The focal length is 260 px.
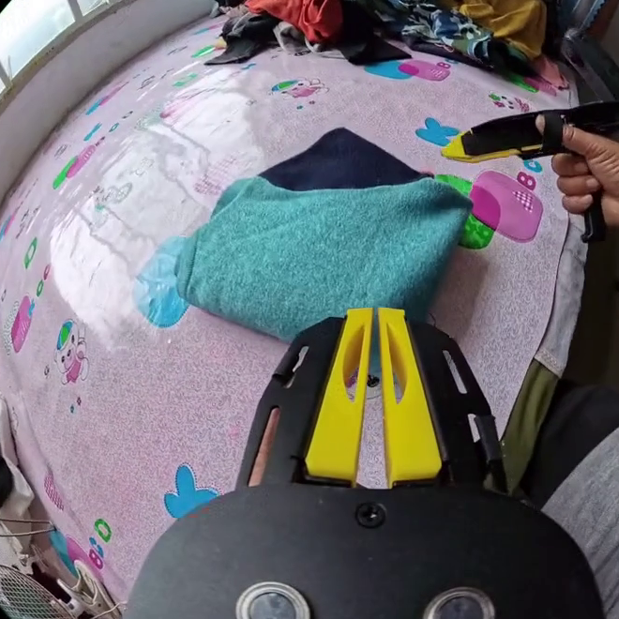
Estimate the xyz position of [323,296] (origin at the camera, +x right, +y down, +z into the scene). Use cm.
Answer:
(1.2, -1.2, 24.5)

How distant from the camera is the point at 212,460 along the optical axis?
270mm

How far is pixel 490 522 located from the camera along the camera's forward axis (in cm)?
3.6

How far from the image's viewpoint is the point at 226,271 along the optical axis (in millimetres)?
278

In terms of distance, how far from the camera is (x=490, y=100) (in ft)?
1.282

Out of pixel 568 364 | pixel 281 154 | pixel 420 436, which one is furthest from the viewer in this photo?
pixel 281 154

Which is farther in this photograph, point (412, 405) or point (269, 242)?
point (269, 242)

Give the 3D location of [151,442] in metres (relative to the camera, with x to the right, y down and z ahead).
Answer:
(-0.212, 0.165, 0.288)

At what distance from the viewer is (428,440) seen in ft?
0.207

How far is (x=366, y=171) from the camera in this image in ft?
1.001

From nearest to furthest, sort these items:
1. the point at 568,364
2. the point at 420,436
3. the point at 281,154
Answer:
the point at 420,436, the point at 568,364, the point at 281,154

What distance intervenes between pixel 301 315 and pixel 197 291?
130mm

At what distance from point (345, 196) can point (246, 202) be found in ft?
0.444

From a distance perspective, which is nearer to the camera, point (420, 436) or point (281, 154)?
point (420, 436)

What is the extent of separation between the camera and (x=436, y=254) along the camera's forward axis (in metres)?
0.237

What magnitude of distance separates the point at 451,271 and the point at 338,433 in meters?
0.280

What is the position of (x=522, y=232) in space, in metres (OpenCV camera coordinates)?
(0.296, -0.115, 0.283)

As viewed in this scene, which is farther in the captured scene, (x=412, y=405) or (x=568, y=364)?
(x=568, y=364)

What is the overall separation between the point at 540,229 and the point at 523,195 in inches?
2.55

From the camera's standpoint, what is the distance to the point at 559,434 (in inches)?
7.27

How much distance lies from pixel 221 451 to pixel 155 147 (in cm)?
60.0

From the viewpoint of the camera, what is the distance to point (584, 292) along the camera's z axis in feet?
0.797

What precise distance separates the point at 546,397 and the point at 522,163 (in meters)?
0.395
